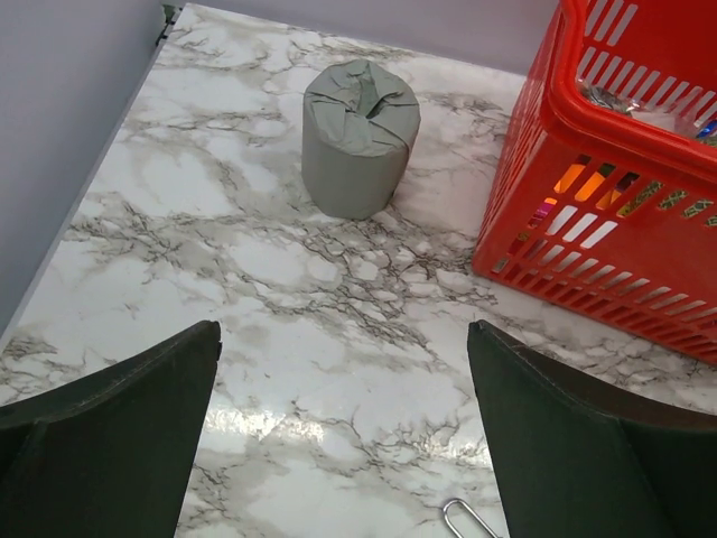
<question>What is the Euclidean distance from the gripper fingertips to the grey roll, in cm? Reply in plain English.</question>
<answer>The grey roll sits 26 cm from the gripper's fingertips.</answer>
